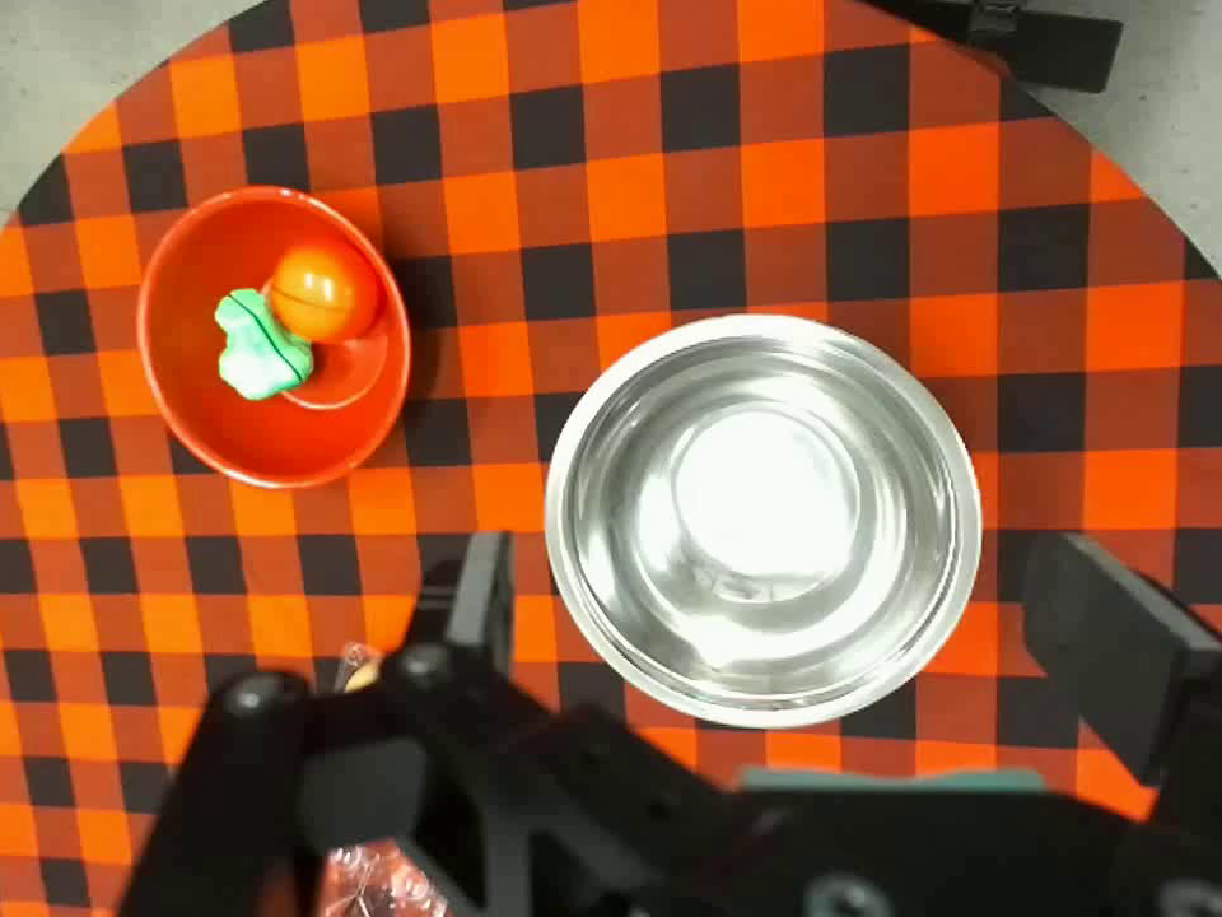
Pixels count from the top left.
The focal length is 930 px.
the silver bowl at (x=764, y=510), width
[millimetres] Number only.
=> 204
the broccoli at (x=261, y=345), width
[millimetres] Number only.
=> 56
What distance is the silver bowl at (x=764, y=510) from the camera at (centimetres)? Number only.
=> 50.2
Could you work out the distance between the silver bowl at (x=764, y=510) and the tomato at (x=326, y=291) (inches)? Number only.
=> 10.3
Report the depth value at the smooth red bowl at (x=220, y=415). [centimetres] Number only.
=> 53.0
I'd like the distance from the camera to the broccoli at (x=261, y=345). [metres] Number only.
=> 0.507
